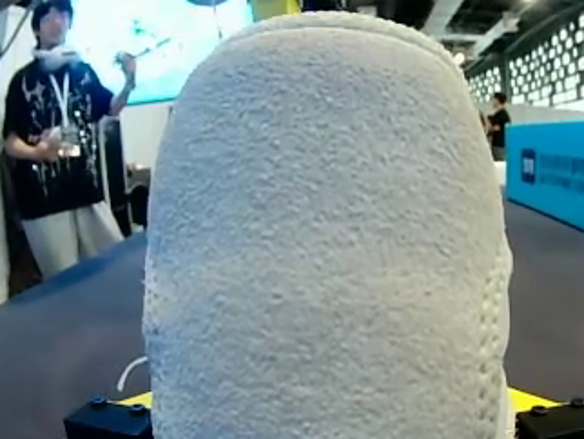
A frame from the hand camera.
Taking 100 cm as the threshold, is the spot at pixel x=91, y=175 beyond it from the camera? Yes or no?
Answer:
yes
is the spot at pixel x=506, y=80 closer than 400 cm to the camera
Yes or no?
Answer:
no
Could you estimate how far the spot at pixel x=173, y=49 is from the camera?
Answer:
Somewhere near 177.7 cm.
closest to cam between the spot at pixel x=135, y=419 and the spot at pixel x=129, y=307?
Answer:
The spot at pixel x=135, y=419 is closest.
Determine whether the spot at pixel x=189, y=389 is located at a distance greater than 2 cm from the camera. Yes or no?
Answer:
yes
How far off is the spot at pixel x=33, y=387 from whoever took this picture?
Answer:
The camera is 16.7 cm from the spot at pixel x=33, y=387.
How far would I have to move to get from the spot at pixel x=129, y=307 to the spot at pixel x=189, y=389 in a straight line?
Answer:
About 26.0 cm.
